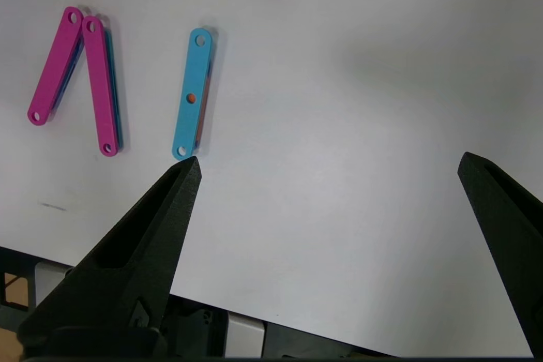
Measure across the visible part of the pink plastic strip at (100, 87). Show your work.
Physical size ≈ 12.9 cm
Endpoints: (91, 16), (109, 156)
Apparent size = √((109 - 91)² + (156 - 16)²) = 141 px
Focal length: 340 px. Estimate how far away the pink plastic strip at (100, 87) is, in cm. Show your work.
Distance = focal length · physical size / apparent size = 340 · 12.9 / 141 = 31.1 cm
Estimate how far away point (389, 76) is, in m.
0.274
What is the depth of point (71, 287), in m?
0.075
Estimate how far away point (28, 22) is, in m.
0.329
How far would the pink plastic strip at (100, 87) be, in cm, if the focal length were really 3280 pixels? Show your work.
Distance = focal length · physical size / apparent size = 3280 · 12.9 / 141 = 300.1 cm
